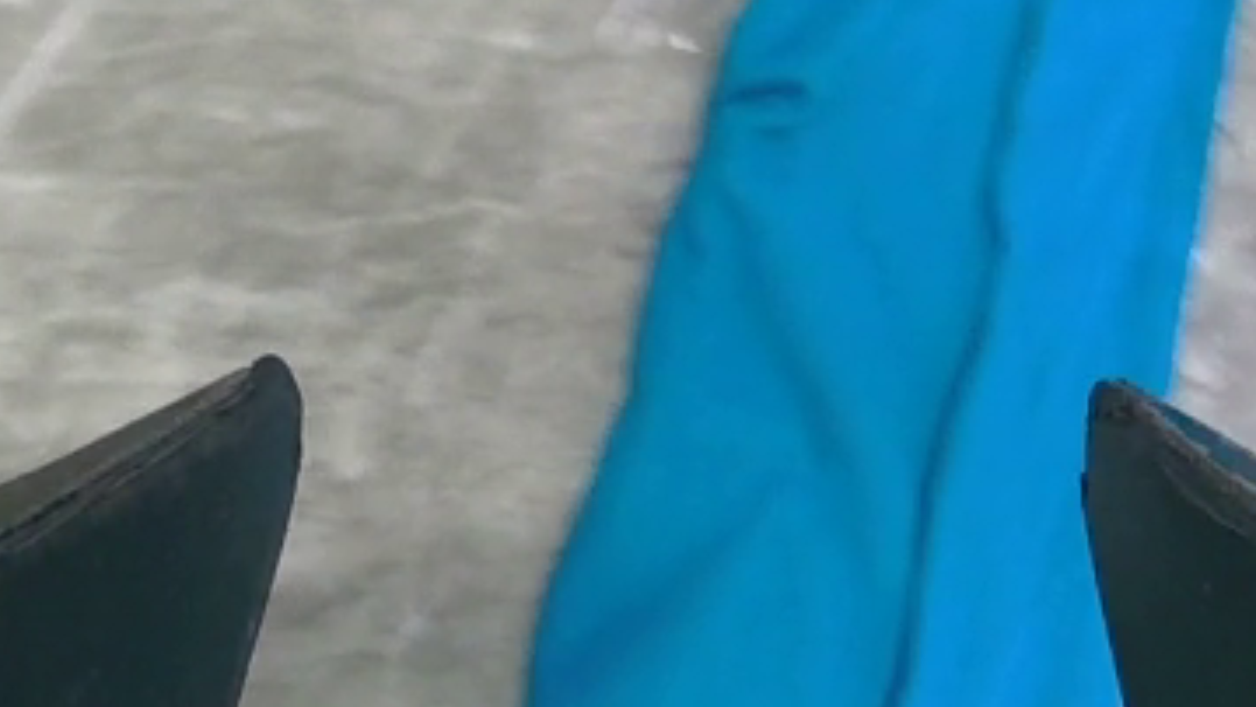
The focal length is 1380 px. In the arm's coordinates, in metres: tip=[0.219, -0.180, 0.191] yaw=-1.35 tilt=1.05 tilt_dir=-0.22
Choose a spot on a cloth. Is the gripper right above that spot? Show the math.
Cloth: pixel (820, 673)
Where the gripper would land: (218, 333)
Error right in the picture ≈ 0.160 m
Error up in the picture ≈ -0.095 m
Picture right, in the arm's axes = (cos(yaw), sin(yaw)) = (cos(-1.35), sin(-1.35)) = (0.219, -0.976)
Picture up, in the arm's axes = (-sin(yaw), cos(yaw)) = (0.976, 0.219)
Move = error right × picture right + error up × picture up = 0.160 × (0.219, -0.976) + (-0.095) × (0.976, 0.219) = (-0.058, -0.177) m
New position = tip + move = (0.219, -0.180) + (-0.058, -0.177) = (0.161, -0.357) m
Length of the move = √((-0.058)² + (-0.177)²) = 0.186 m
Lined up (within 0.02 m)? 0.186 ≥ 0.02, so no
